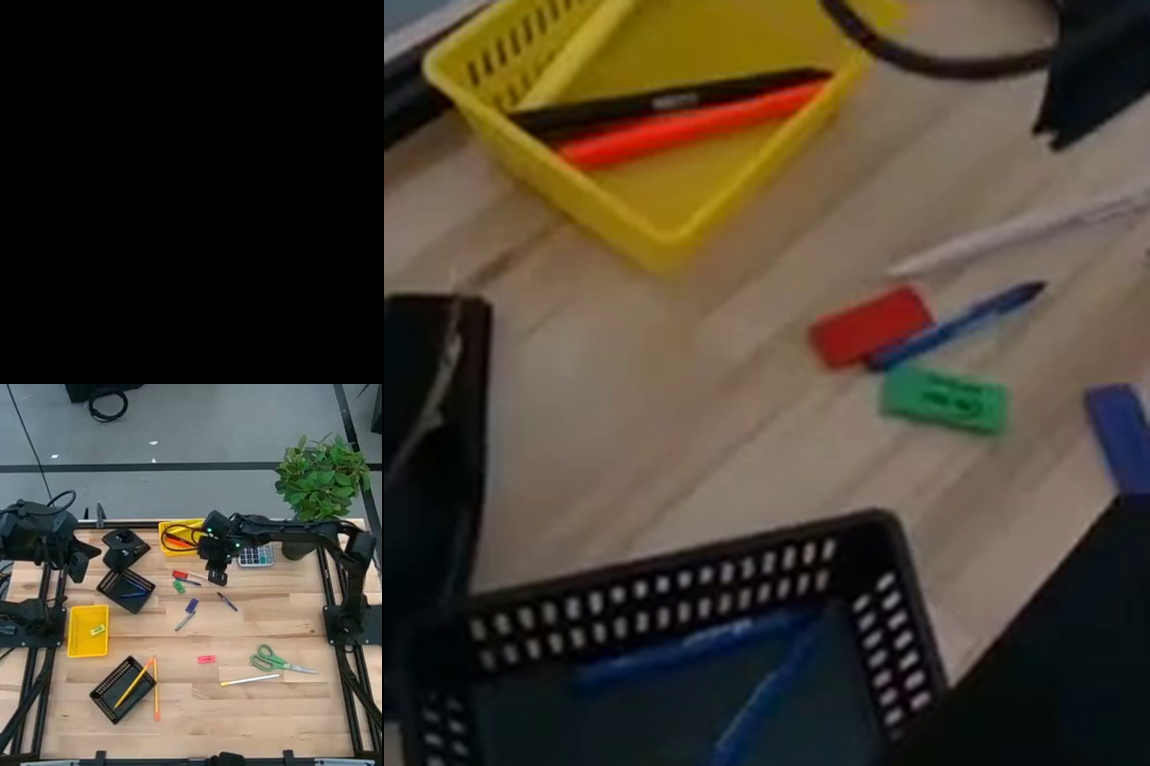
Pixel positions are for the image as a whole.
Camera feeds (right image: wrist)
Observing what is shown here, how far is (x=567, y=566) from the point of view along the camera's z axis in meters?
0.456

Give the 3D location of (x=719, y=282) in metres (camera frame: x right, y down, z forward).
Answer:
(-0.016, -0.040, 0.507)

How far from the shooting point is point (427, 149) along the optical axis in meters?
0.517

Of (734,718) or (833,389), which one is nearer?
(734,718)

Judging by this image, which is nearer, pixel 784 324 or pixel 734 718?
pixel 734 718

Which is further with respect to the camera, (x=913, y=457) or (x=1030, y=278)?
(x=1030, y=278)

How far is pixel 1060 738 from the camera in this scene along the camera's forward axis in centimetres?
6.2

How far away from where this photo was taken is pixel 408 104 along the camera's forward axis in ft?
1.669

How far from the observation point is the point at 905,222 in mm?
527

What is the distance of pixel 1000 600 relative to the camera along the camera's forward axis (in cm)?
46.3

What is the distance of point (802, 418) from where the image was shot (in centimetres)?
48.7

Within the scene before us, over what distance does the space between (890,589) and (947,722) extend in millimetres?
357

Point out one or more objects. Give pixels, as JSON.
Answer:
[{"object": "black wire mesh bin", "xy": [662, 661]}]

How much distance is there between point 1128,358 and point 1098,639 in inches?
18.07

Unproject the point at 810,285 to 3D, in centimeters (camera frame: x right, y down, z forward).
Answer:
(1.9, -4.0, 51.0)

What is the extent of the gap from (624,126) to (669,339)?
3.49 inches

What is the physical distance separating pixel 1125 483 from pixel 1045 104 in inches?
6.12

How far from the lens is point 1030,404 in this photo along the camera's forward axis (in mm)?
498
